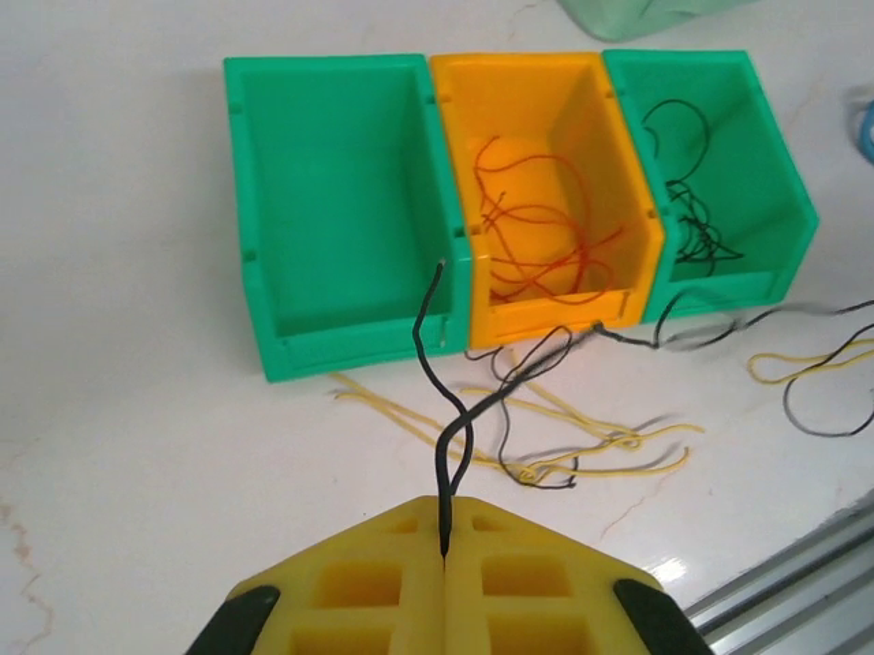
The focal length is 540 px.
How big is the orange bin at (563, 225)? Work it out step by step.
Physical size ≈ 17.8 cm
Edge pixels: (533, 55), (572, 328)
Size in the image = sqrt((572 - 533)^2 + (328 - 55)^2) = 276 px
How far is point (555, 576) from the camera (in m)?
0.070
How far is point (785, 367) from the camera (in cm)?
40.8
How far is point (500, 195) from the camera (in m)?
0.396
